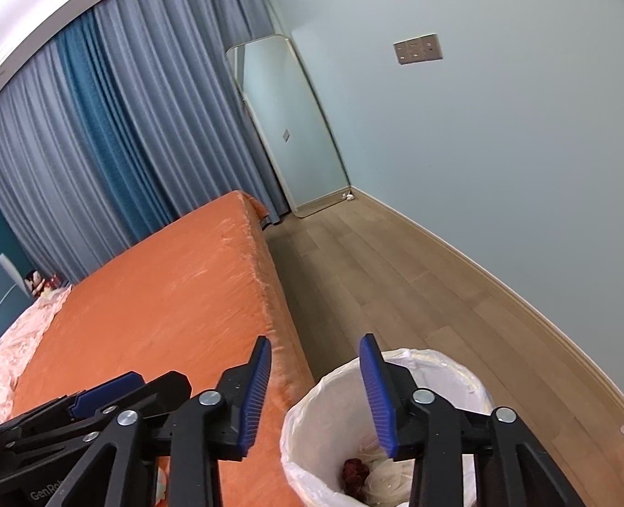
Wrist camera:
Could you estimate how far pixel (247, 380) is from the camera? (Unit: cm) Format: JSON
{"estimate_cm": 8.8}
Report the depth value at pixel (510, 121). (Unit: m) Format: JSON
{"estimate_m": 0.576}
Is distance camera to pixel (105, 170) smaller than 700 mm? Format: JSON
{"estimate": false}
